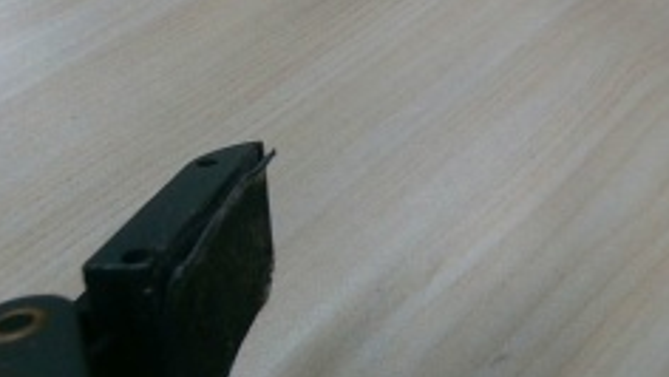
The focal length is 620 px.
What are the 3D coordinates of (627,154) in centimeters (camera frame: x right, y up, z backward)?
(7.3, 0.8, -14.4)

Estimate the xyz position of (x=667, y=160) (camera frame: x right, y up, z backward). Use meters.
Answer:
(0.083, 0.007, -0.142)

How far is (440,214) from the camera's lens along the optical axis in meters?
0.14

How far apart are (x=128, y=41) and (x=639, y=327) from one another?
0.15 m

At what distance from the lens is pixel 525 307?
12.8cm

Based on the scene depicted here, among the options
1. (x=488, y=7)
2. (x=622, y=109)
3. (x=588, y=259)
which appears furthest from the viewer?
(x=488, y=7)

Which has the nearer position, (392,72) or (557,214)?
(557,214)

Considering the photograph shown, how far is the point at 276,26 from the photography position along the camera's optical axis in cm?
17.7

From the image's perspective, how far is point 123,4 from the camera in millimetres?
186

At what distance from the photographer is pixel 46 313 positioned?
0.233 feet

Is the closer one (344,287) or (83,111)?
(344,287)

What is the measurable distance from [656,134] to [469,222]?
56 millimetres

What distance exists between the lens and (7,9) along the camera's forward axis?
0.19 m

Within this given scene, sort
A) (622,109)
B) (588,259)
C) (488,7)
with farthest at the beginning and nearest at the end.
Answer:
(488,7), (622,109), (588,259)

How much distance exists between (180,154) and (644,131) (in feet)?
0.38

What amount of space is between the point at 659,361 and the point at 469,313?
4.0 cm

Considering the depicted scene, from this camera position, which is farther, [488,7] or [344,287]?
[488,7]

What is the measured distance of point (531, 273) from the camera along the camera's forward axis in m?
0.13

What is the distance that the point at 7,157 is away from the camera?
0.524ft

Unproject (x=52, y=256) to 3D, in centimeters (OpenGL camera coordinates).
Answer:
(-5.9, -1.4, -14.4)

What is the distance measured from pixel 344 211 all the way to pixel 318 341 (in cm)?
3.0

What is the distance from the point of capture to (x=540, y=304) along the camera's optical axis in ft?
0.42
